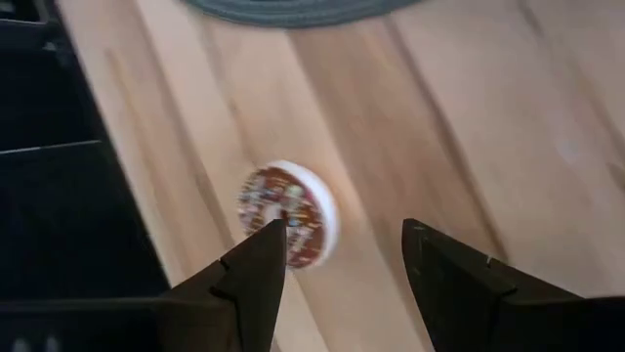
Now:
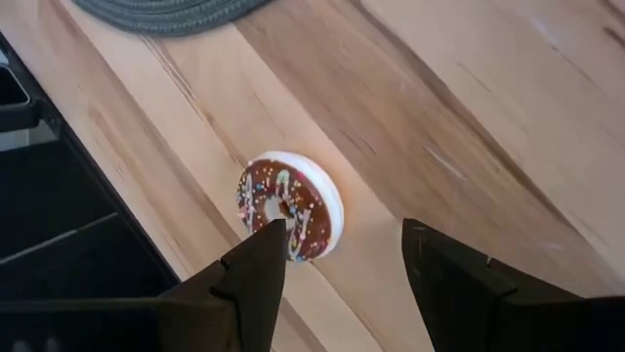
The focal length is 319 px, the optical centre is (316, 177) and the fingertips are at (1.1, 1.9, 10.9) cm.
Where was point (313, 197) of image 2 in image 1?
[316, 217]
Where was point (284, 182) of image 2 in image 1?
[293, 196]
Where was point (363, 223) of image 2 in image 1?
[350, 245]
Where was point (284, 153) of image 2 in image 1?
[298, 166]
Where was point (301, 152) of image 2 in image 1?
[313, 168]
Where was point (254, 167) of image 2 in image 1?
[266, 172]
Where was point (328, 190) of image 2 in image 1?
[329, 209]
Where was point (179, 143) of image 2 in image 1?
[194, 118]
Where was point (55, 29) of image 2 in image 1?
out of view
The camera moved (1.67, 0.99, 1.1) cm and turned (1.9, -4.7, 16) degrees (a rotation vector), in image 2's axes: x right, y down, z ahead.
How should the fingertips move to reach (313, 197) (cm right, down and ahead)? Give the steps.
In image 1: (316, 217)
Lens distortion: small
With the camera's turn undone = (316, 217) rotated by (-1.9, 4.7, -16) degrees = (355, 223)
Disparity in x = 355 - 313 = 42 px
Pixels from centre = 355 - 316 = 39 px
Depth = (focal length * move right - pixels from centre * move ahead) / disparity = (319 * 1.67 - 39 * 1.1) / 42 = (532.73 - 42.9) / 42 = 489.83 / 42 = 11.7 cm
Right of the camera = (x - centre x) * depth / focal length = (313 - 316) * 11.7 / 319 = -0.1 cm
Down from the camera = (y - centre y) * depth / focal length = (197 - 177) * 11.7 / 319 = 0.7 cm
Offset = (right, down, depth) - fingertips = (-0.1, 0.7, 11.7) - (1.1, 1.9, 10.9) = (-1.2, -1.2, 0.8) cm
If I closed now, would that point be between the fingertips? maybe
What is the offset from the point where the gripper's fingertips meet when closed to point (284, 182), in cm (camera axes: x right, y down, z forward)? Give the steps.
In image 1: (293, 196)
Lens distortion: small
With the camera's turn undone = (293, 196) rotated by (-1.9, 4.7, -16) degrees = (326, 208)
Disparity in x = 326 - 284 = 42 px
Pixels from centre = 326 - 316 = 10 px
Depth = (focal length * move right - pixels from centre * move ahead) / disparity = (319 * 1.67 - 10 * 1.1) / 42 = (532.73 - 11) / 42 = 521.73 / 42 = 12.4 cm
Right of the camera = (x - centre x) * depth / focal length = (284 - 316) * 12.4 / 319 = -1.2 cm
Down from the camera = (y - centre y) * depth / focal length = (182 - 177) * 12.4 / 319 = 0.2 cm
Offset = (right, down, depth) - fingertips = (-1.2, 0.2, 12.4) - (1.1, 1.9, 10.9) = (-2.3, -1.7, 1.5) cm
If I closed now, would that point be between the fingertips? no
